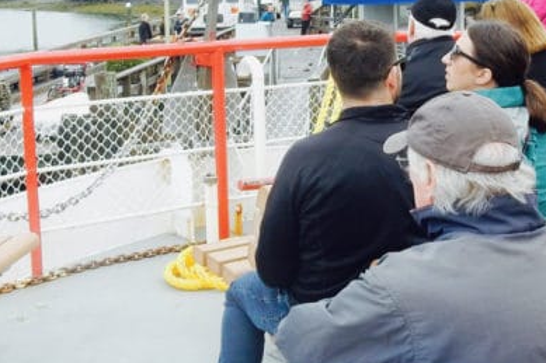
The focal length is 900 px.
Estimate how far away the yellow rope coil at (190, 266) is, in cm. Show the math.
Edge pixels: (163, 280), (225, 280)
Real span ≈ 29.5 cm
Apparent span = 225 − 163 = 62 px
Distance = focal length × real span ÷ apparent span = 900 × 29.5 ÷ 62 = 428.2 cm
